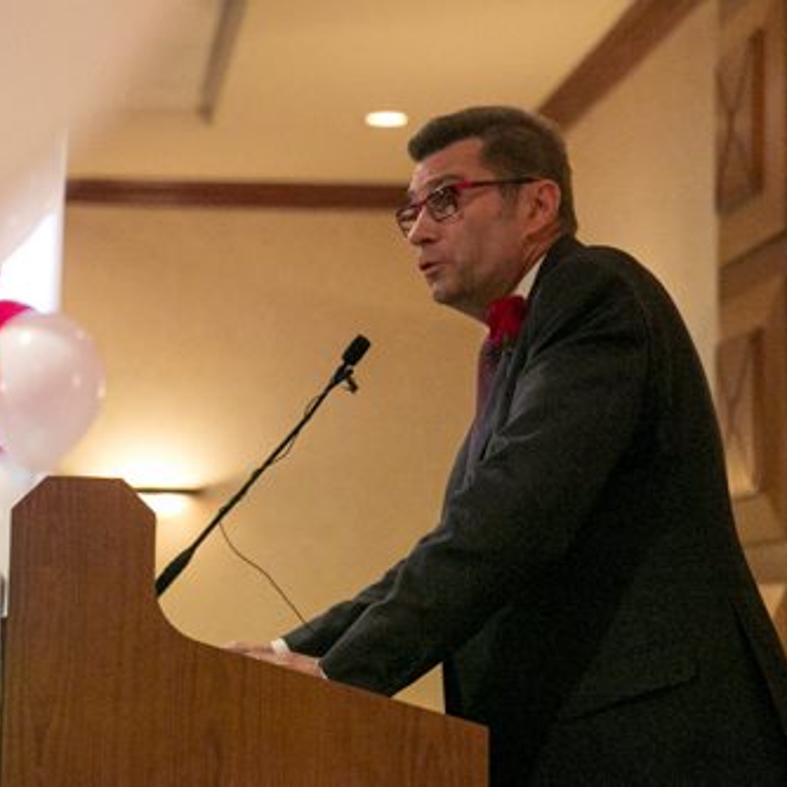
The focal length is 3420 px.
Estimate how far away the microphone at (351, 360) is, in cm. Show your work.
Edge pixels: (366, 336), (345, 387)
True span across the line of sight ≈ 5.3 cm
Span in pixels = √((366 − 345)² + (387 − 336)²) = 55 px
Depth = focal length × true span ÷ span in pixels = 3420 × 5.3 ÷ 55 = 329.6 cm
